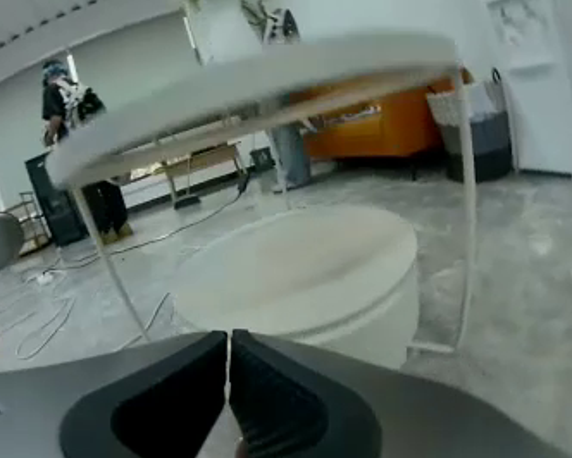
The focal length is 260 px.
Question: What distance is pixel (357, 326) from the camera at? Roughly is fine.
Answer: 11 in

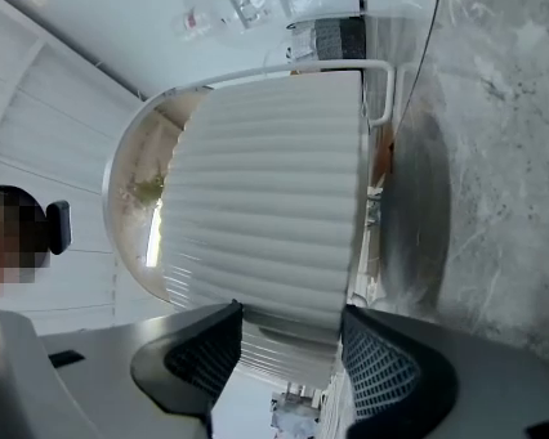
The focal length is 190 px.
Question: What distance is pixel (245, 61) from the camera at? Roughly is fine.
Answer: 61 in

